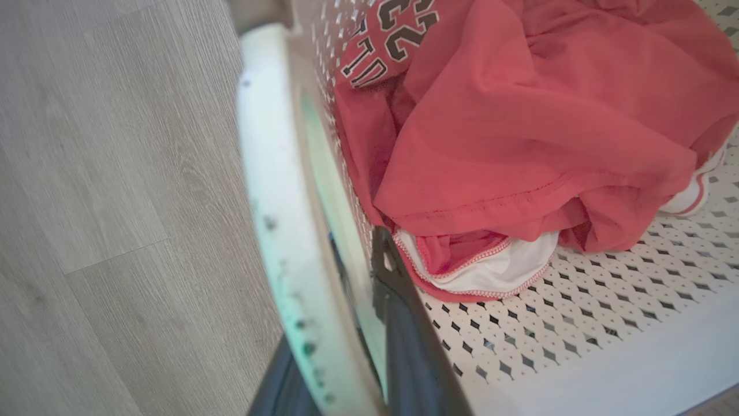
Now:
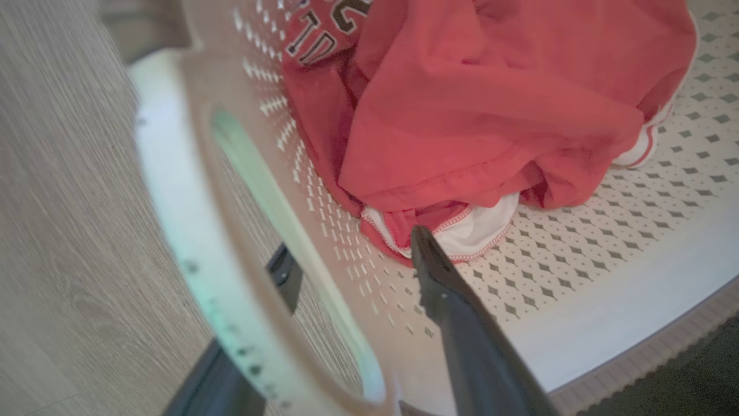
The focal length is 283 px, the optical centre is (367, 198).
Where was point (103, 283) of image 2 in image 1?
[203, 162]
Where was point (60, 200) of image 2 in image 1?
[190, 108]
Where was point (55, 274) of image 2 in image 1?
[175, 153]
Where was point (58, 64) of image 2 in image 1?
[203, 33]
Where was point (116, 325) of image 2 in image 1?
[205, 191]
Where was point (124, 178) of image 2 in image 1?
[229, 99]
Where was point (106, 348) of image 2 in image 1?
[195, 206]
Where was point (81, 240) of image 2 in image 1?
[196, 133]
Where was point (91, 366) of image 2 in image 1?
[182, 219]
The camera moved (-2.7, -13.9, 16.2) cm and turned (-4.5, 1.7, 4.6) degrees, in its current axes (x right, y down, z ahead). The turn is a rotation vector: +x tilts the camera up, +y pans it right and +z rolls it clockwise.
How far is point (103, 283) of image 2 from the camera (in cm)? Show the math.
In image 1: (203, 162)
Lens distortion: too large to triangulate
Estimated depth ≈ 23.5 cm
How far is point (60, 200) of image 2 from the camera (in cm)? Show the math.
In image 1: (190, 108)
Lens distortion: too large to triangulate
Estimated depth ≈ 21.6 cm
